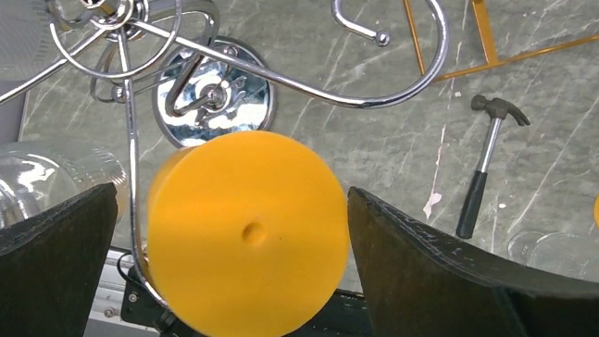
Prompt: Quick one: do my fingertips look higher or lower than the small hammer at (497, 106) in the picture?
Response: lower

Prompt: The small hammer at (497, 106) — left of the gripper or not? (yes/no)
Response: no

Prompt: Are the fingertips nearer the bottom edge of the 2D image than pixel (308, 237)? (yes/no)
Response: no

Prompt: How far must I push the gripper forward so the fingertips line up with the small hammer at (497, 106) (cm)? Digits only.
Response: 24.6

